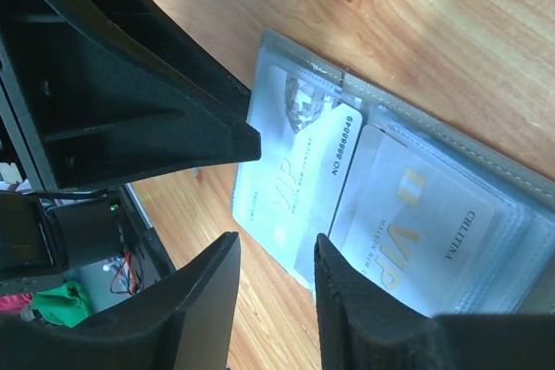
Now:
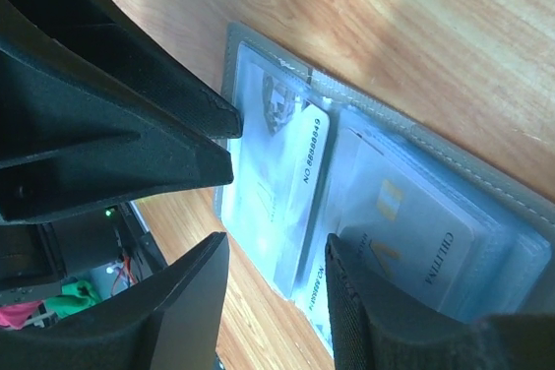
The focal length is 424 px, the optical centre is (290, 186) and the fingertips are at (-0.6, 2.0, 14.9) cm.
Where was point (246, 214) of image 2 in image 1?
[263, 207]
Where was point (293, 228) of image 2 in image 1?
[318, 217]
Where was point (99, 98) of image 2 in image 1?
[155, 79]
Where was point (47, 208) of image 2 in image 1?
[96, 177]
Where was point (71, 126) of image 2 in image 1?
[123, 103]
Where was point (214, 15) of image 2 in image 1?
[241, 19]
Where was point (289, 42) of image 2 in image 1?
[315, 44]
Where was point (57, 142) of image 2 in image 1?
[111, 117]
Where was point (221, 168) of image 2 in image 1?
[253, 145]
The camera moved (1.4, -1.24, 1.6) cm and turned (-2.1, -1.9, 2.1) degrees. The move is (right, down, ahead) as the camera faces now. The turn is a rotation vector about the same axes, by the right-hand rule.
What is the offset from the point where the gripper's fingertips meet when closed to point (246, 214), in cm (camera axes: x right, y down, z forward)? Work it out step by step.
Same point in image 1: (263, 207)
Lens distortion: small
Without the rotation = (263, 207) rotated by (2.1, 1.9, -2.1) degrees = (278, 192)
Disparity in x = 278 − 246 = 32 px
Pixels from centre = 278 − 290 = -12 px
Depth = (focal length × move right − pixels from centre × move ahead) / disparity = (424 × 1.4 − (-12) × 1.6) / 32 = (593.6 − (-19.2)) / 32 = 612.8 / 32 = 19.1 cm
Right of the camera = (x − centre x) × depth / focal length = (246 − 290) × 19.1 / 424 = -2.0 cm
Down from the camera = (y − centre y) × depth / focal length = (214 − 186) × 19.1 / 424 = 1.3 cm
Offset = (right, down, depth) − fingertips = (-2.0, 1.3, 19.1) − (-0.6, 2.0, 14.9) = (-1.4, -0.7, 4.2) cm
Between the fingers? no
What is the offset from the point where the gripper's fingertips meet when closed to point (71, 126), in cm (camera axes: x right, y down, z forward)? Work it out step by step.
Same point in image 1: (123, 103)
Lens distortion: small
Without the rotation = (123, 103) rotated by (2.1, 1.9, -2.1) degrees = (135, 94)
Disparity in x = 135 − 71 = 64 px
Pixels from centre = 135 − 290 = -155 px
Depth = (focal length × move right − pixels from centre × move ahead) / disparity = (424 × 1.4 − (-155) × 1.6) / 64 = (593.6 − (-248)) / 64 = 841.6 / 64 = 13.2 cm
Right of the camera = (x − centre x) × depth / focal length = (71 − 290) × 13.2 / 424 = -6.8 cm
Down from the camera = (y − centre y) × depth / focal length = (126 − 186) × 13.2 / 424 = -1.9 cm
Offset = (right, down, depth) − fingertips = (-6.8, -1.9, 13.2) − (-0.6, 2.0, 14.9) = (-6.2, -3.9, -1.7) cm
Between the fingers? no
